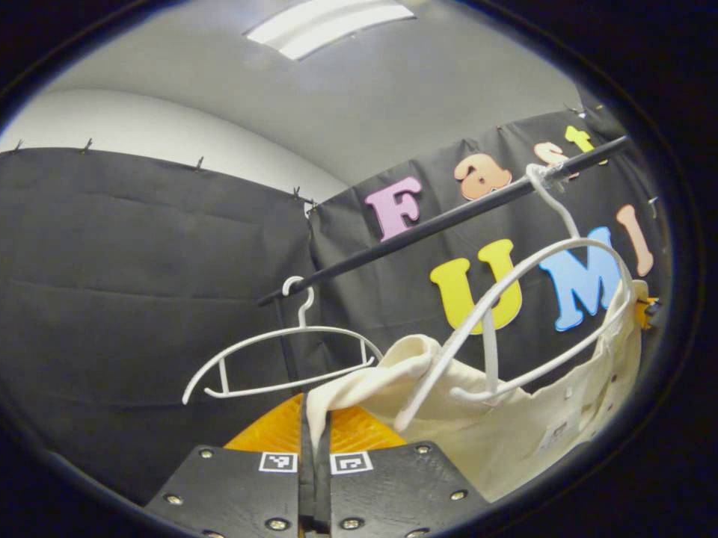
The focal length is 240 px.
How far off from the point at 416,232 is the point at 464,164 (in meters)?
0.92

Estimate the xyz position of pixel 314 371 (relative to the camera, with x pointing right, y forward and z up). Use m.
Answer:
(-0.151, 0.805, -0.436)

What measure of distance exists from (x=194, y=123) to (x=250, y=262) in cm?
172.4

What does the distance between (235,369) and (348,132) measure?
2.62 m

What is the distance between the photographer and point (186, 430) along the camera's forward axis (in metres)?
0.41

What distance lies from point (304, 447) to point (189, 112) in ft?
8.43

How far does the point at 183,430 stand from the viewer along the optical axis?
1.317 ft

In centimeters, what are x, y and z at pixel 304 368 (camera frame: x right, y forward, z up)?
(-18.6, 78.6, -41.2)

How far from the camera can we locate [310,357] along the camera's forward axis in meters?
0.82

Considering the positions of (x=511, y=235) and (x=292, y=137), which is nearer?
(x=511, y=235)

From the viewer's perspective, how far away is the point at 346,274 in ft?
3.36

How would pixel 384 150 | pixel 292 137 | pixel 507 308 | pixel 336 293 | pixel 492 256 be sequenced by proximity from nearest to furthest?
pixel 507 308
pixel 492 256
pixel 336 293
pixel 292 137
pixel 384 150

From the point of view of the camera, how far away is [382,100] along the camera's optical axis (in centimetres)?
182.2

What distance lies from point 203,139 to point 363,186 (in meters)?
1.41

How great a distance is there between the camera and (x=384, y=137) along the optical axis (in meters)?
2.29

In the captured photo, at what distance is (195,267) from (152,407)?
57.2cm

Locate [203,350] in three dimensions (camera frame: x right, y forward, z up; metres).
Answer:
(-0.465, 0.581, -0.292)

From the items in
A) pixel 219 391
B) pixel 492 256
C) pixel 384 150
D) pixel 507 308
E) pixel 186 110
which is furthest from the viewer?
pixel 384 150

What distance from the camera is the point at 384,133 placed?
2244 millimetres

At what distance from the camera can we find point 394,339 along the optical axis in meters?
0.81

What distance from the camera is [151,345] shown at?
0.46 m

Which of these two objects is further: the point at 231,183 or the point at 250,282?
the point at 231,183

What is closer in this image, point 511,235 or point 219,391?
point 219,391
